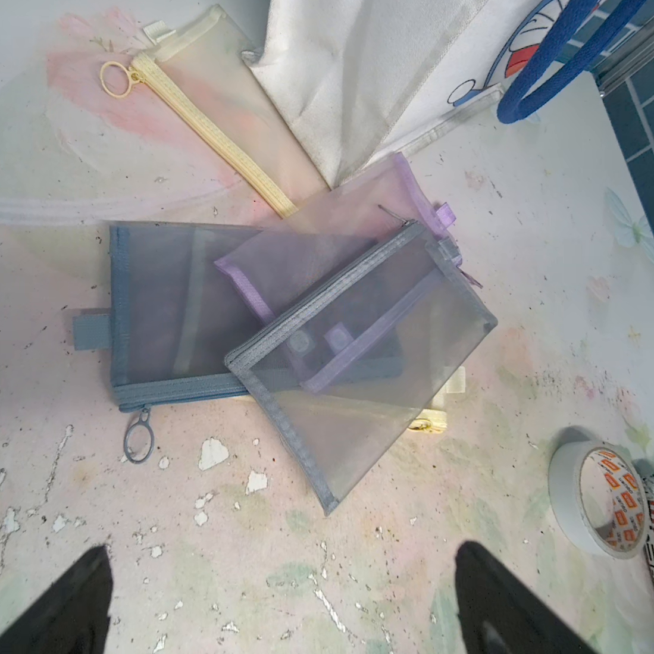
Looking at this image, which object is closer to the gripper's fingertips: the pale yellow pouch at (220, 108) or the lilac pouch at (312, 249)?
lilac pouch

Would the fingertips stop short of being level with the blue-grey pouch at (171, 310) if the gripper moved 10 centimeters the way it points? Yes or no?
Yes.

Going sideways, which direction moves the gripper away from the blue-grey pouch at (171, 310): right or left?
right

To land on the pale yellow pouch at (220, 108), should the blue-grey pouch at (171, 310) move up or down on screen?
up

